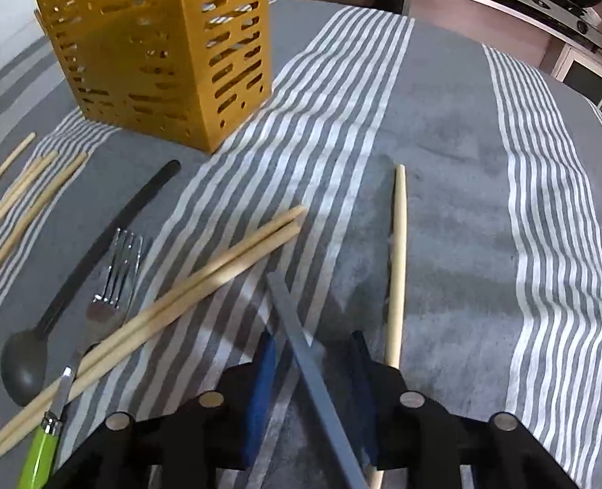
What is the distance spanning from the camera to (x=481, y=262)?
0.459 feet

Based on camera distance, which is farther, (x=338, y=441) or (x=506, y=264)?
(x=506, y=264)

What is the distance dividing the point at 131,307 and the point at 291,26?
0.313m

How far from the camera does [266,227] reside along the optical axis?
5.85 inches

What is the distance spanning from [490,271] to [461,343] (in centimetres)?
4.2

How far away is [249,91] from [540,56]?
118.1 centimetres

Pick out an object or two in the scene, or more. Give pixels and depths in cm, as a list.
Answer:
- grey spatula handle [309, 358]: 11.8 cm

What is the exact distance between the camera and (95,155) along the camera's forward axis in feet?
0.604

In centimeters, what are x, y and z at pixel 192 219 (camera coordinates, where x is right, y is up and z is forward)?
(-5.6, 1.3, 15.5)

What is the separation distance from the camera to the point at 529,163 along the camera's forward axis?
18.2cm

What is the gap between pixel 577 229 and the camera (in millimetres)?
151

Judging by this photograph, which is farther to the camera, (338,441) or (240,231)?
(240,231)

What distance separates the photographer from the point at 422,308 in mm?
129

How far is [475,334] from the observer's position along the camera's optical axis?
120mm

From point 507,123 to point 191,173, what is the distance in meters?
0.244

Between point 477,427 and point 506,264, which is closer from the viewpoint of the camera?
point 477,427

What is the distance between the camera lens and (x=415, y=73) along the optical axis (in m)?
0.237

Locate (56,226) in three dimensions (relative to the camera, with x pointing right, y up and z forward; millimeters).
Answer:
(-153, 13, 154)
